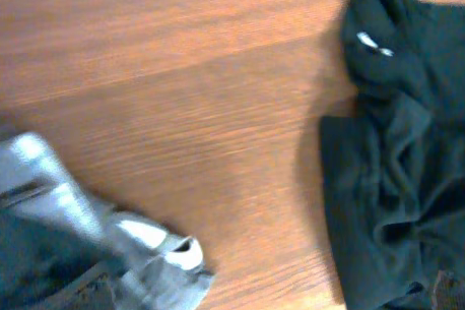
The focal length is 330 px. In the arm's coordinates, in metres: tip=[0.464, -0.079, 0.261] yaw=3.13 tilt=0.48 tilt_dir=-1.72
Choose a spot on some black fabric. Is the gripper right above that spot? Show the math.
Black fabric: at (461, 187)
Spot straight below the gripper: (258, 205)
Error right in the image ~ 0.235 m
Error up in the image ~ 0.022 m
Image right, in the arm's axes = (cos(yaw), sin(yaw)) = (cos(3.13), sin(3.13)) = (-1.000, 0.012)
Image up, in the arm's axes = (-sin(yaw), cos(yaw)) = (-0.012, -1.000)
Move = error right * image right + error up * image up = 0.235 * (-1.000, 0.012) + 0.022 * (-0.012, -1.000) = (-0.235, -0.019) m
Goal = tip + move = (0.464, -0.079) + (-0.235, -0.019) = (0.229, -0.098) m
Length of the move = sqrt((-0.235)**2 + (-0.019)**2) = 0.236 m
Lined up (within 0.02 m)? 0.236 >= 0.02, so no
